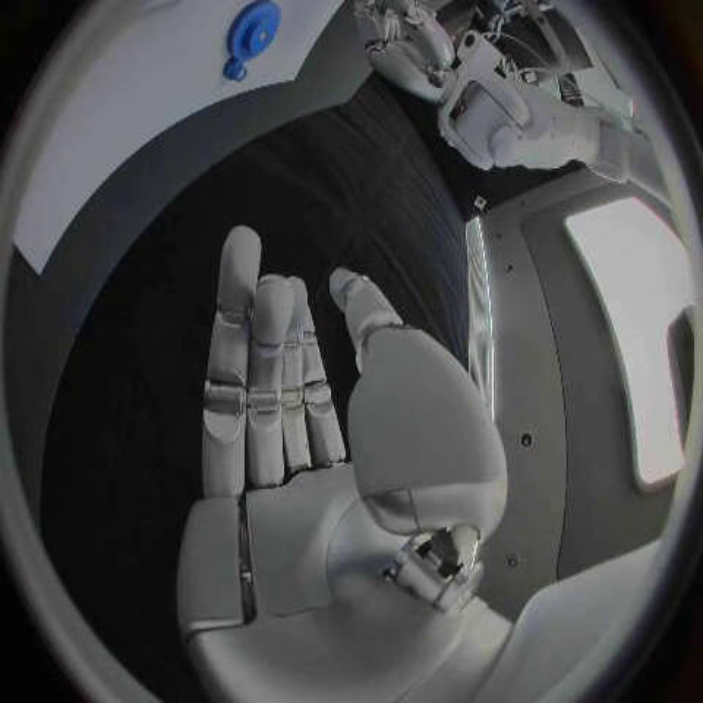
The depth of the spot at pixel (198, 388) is 37.4 centimeters.
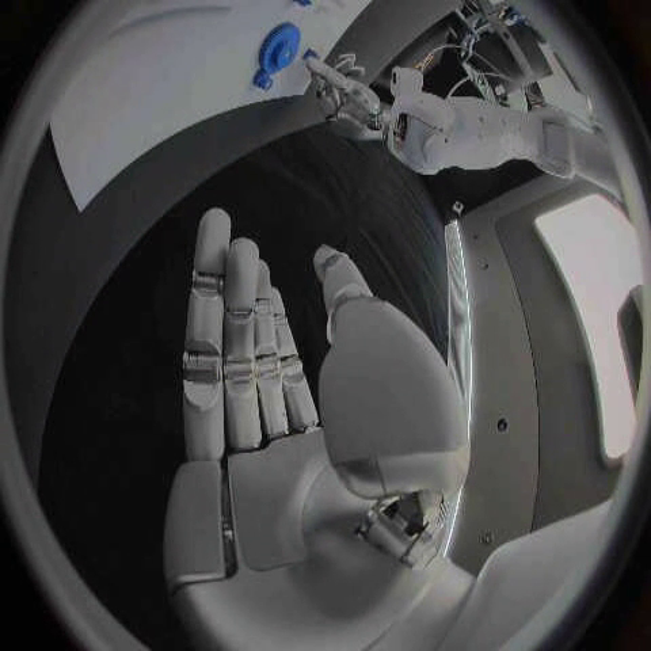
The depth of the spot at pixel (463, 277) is 190.3 centimeters.
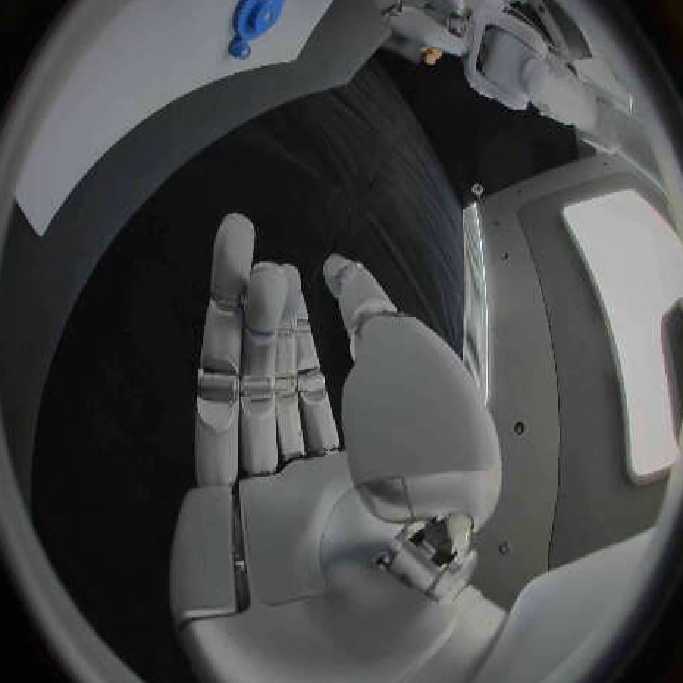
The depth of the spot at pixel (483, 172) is 200.3 centimeters.
